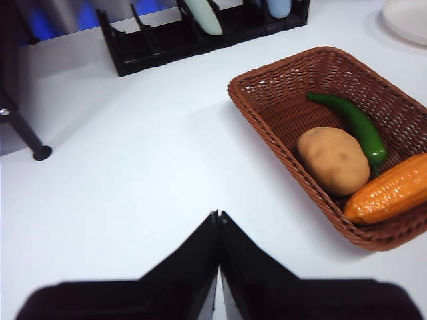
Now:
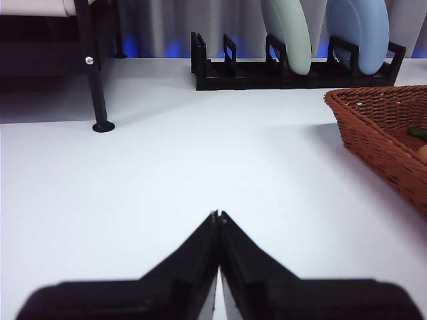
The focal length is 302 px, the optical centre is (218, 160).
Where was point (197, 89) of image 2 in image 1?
[119, 74]
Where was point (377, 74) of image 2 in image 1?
[289, 15]
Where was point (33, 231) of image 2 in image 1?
[19, 277]
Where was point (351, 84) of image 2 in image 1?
[266, 31]
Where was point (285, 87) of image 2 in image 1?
[204, 51]
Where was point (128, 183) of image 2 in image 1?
[79, 212]
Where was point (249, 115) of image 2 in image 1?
[172, 101]
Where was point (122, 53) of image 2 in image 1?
[34, 37]
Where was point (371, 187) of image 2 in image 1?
[273, 163]
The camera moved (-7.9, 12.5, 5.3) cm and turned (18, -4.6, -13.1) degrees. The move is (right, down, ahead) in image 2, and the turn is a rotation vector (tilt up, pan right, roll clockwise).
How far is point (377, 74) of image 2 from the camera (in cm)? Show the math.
Match in image 1: (289, 15)
Lens distortion: small
Corrected for the turn = (289, 15) rotated by (-18, 4.6, 13.1) degrees = (327, 137)
Disparity in y = 137 - 74 = 63 px
Pixels from centre = 137 - 160 = -23 px
Depth = (focal length * move down - pixels from centre * move ahead) / disparity = (302 * 12.5 - (-23) * 5.3) / 63 = (3775 - (-121.9)) / 63 = 3896.9 / 63 = 61.9 cm
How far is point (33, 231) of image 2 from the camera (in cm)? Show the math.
Match in image 1: (19, 277)
Lens distortion: small
Corrected for the turn = (19, 277) rotated by (-18, 4.6, 13.1) degrees = (-11, 338)
Disparity in y = 338 - 231 = 107 px
Pixels from centre = 338 - 160 = 178 px
Depth = (focal length * move down - pixels from centre * move ahead) / disparity = (302 * 12.5 - 178 * 5.3) / 107 = (3775 - 943.4) / 107 = 2831.6 / 107 = 26.5 cm
